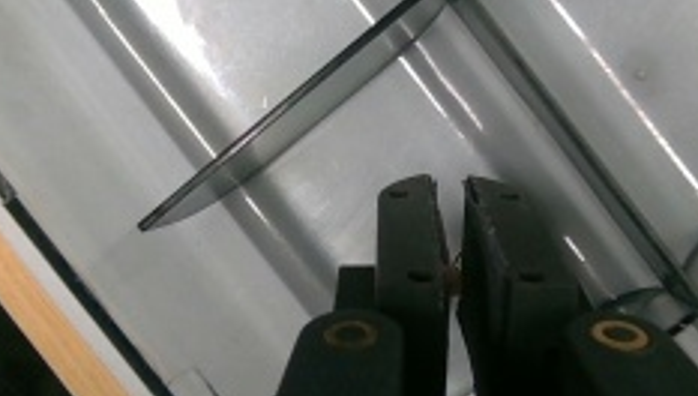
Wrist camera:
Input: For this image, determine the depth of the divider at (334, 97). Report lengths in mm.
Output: 111 millimetres.
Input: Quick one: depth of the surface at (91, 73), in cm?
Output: 12.3 centimetres.
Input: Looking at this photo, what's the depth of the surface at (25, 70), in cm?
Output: 12.4 centimetres.
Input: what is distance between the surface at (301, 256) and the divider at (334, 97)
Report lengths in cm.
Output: 3.0 centimetres.
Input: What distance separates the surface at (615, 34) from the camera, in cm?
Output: 10.4 centimetres.
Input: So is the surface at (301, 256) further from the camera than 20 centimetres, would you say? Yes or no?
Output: No.
